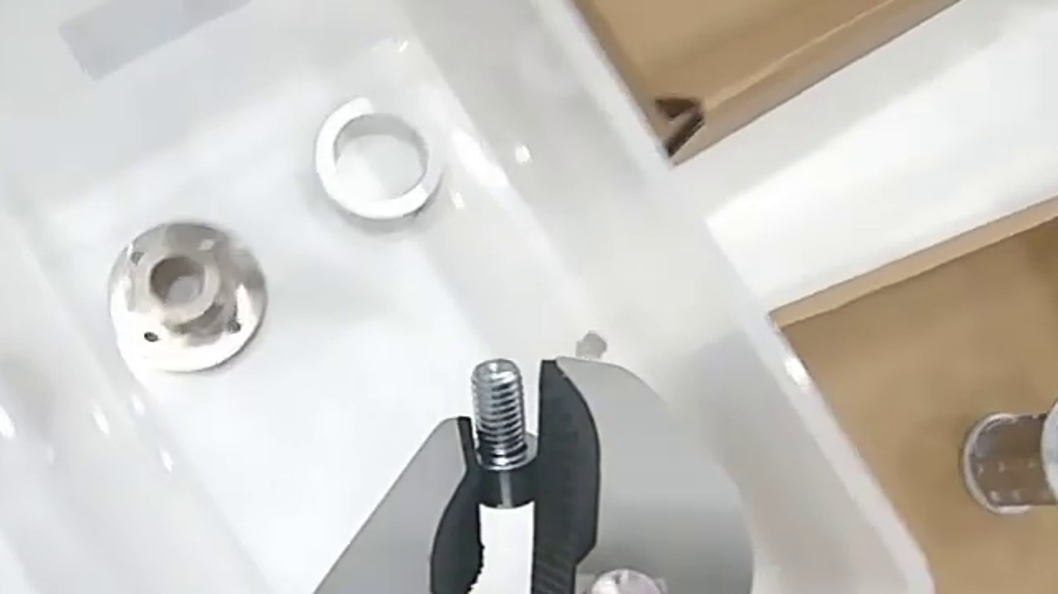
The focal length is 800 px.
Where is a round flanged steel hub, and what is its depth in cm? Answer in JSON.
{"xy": [189, 301], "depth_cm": 29.8}
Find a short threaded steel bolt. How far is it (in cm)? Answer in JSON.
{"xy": [496, 415], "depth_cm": 11.5}
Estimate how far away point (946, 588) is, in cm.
33.5
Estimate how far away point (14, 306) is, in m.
0.284
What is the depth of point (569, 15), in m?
0.245
